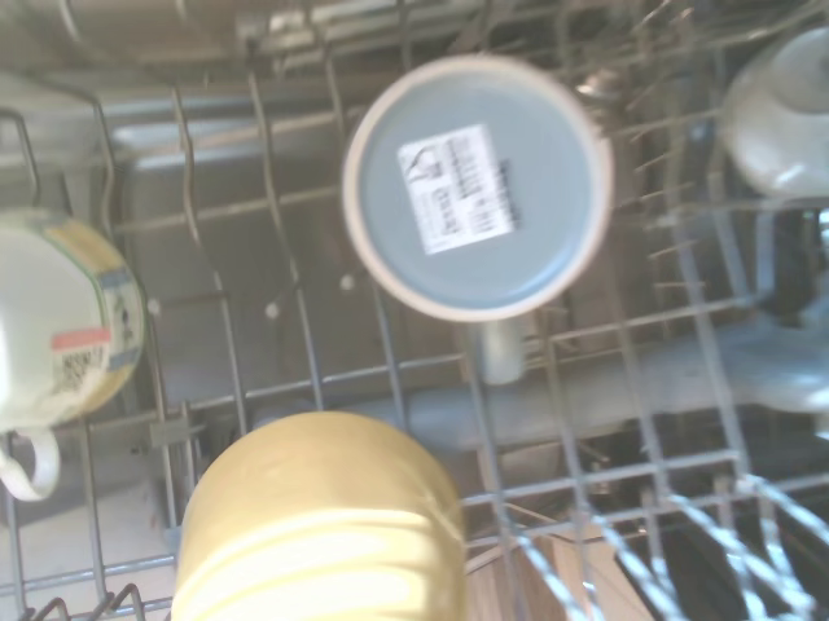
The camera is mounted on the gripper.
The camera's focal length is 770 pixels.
**Question:** In 'from the camera, the mug cup at x=477, y=185 is on the ___ of the yellow mug at x=321, y=515', which option is incorrect, right or left?
**Answer:** left

**Question:** To get the yellow mug at x=321, y=515 sliding away from the mug cup at x=477, y=185, which side of it do I hit, right or left, camera view?
**Answer:** right

**Question:** If y grows downward from the top of the photo, does the yellow mug at x=321, y=515 have a bigger y than the mug cup at x=477, y=185?
**Answer:** yes

**Question:** If this picture were rotated 90 degrees clockwise, which of the yellow mug at x=321, y=515 or the mug cup at x=477, y=185 would be further left?
**Answer:** the yellow mug

